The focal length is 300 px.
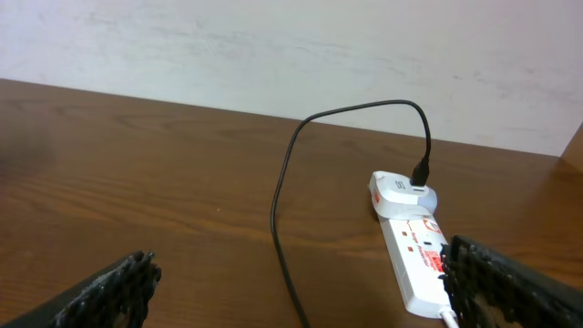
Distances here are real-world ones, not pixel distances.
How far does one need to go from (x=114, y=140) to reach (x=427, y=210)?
455 millimetres

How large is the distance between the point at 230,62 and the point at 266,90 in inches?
3.37

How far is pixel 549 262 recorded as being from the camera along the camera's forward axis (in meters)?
0.34

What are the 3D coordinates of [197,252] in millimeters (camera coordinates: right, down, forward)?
(-92, 91, 296)

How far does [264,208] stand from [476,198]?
32.1 centimetres

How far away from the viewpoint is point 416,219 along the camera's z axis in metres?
0.34

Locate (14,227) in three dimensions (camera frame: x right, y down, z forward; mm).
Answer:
(-279, 66, 297)

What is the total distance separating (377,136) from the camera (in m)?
0.59

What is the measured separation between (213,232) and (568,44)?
66.0cm

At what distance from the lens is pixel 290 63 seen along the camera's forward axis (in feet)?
1.80

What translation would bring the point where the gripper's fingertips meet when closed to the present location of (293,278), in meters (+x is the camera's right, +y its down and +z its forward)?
(0.005, 0.076, 0.189)

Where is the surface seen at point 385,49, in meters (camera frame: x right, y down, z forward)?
(0.173, -0.202, 0.526)

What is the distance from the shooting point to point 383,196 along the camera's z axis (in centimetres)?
33.2

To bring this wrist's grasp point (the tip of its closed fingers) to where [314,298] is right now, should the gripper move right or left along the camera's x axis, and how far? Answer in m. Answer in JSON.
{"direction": "right", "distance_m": 0.024}

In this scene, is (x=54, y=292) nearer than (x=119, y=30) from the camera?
Yes

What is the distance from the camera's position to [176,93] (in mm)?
597

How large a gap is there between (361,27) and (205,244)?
43.5cm

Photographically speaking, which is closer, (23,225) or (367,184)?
(23,225)

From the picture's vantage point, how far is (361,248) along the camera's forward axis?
0.33 m

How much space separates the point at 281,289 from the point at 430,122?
47.5 centimetres

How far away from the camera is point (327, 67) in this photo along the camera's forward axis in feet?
1.80

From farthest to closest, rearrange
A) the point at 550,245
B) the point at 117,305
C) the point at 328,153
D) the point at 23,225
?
the point at 328,153 > the point at 550,245 > the point at 23,225 > the point at 117,305

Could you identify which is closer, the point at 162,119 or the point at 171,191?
the point at 171,191

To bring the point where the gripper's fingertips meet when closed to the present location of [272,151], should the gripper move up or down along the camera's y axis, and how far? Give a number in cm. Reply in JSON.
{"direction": "up", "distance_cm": 5.3}

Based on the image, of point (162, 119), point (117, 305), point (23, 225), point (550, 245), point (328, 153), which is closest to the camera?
point (117, 305)

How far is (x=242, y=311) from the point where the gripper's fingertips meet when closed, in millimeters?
183

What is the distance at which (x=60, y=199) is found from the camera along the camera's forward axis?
0.34 m
